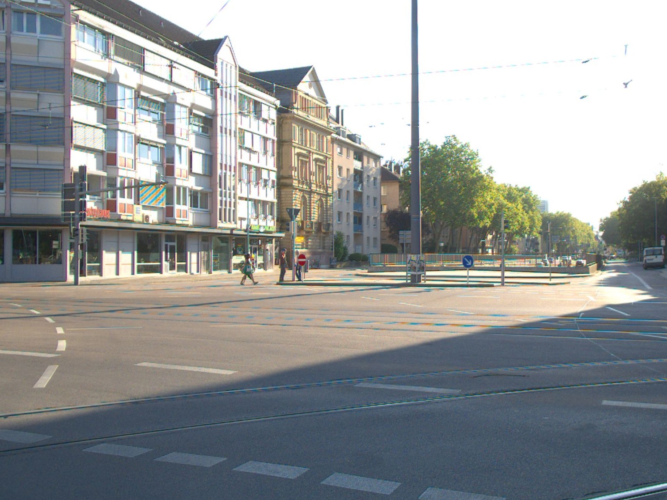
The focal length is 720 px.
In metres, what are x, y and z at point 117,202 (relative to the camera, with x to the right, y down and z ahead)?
(-14.66, -3.09, 49.73)

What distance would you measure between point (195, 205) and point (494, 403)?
56.6 m

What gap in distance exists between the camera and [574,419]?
6546 millimetres

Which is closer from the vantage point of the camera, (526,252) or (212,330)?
(212,330)

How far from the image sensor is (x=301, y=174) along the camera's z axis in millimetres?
80000

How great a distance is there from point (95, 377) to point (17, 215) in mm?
38511

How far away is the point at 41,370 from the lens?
9.47 m

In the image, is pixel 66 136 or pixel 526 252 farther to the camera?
pixel 526 252

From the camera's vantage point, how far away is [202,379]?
28.8 ft

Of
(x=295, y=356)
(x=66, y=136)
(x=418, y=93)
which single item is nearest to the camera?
(x=295, y=356)

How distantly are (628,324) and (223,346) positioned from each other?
30.1 ft

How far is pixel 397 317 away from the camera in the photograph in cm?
1797

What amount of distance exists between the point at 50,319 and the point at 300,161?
63362 mm

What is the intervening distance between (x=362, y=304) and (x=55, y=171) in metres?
29.7

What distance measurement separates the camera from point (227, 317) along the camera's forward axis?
18152 millimetres

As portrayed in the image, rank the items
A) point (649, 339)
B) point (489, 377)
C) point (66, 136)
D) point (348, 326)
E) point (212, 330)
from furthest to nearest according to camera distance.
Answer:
point (66, 136)
point (348, 326)
point (212, 330)
point (649, 339)
point (489, 377)

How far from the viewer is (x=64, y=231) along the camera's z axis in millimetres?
45919

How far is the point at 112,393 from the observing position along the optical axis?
8.10m

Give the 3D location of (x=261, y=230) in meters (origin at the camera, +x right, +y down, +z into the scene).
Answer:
(-6.68, -1.77, 67.26)

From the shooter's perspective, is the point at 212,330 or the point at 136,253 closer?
the point at 212,330

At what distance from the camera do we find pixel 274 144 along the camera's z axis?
7264 cm

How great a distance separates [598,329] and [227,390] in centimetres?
951

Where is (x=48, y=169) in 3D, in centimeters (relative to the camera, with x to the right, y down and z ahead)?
(-1739, -468, 4490)
